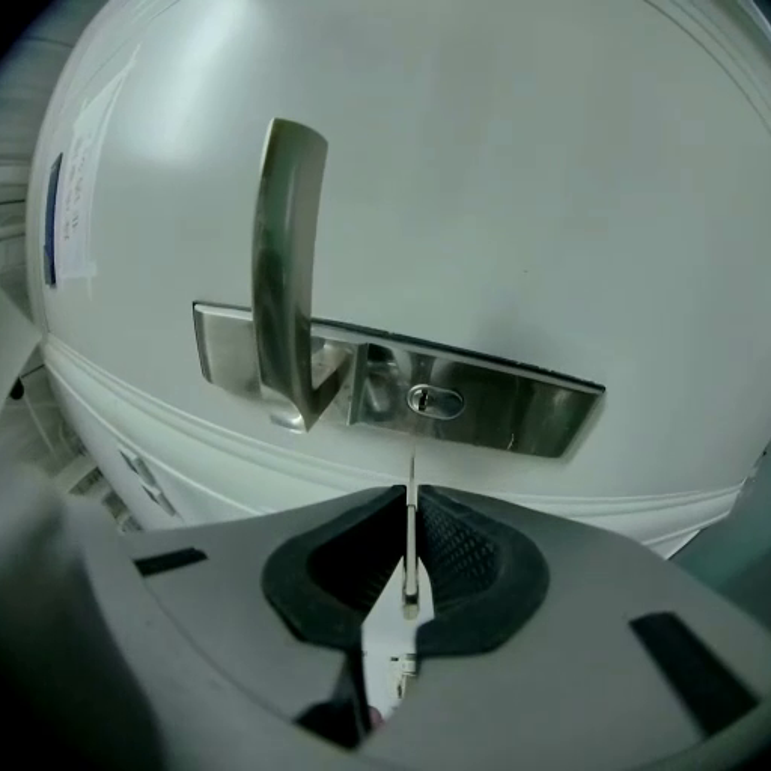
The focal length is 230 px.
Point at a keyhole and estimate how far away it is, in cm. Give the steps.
Position in the image: (432, 399)
Opposite edges: (406, 395), (462, 409)
Size in pixels = √((462 − 406)² + (409 − 395)²) = 58 px
Real size ≈ 4.0 cm
Distance from the camera = focal length × real size / size in pixels = 230 × 4.0 / 58 = 15.9 cm
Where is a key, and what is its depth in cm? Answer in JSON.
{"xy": [410, 464], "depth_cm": 19.4}
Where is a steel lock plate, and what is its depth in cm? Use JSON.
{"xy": [523, 410], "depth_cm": 15.9}
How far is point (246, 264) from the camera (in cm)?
12.6
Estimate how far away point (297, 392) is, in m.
0.091
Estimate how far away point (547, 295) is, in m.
0.129
